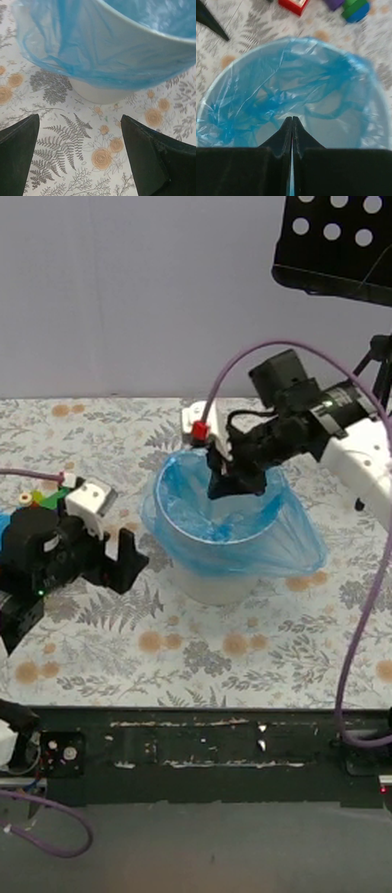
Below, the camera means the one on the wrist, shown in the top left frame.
[INFO] axial distance tip to the draped bag at (89, 49): 5.6 cm.
[INFO] the draped bag at (89, 49) horizontal offset from tool tip: Right 0.8 cm.
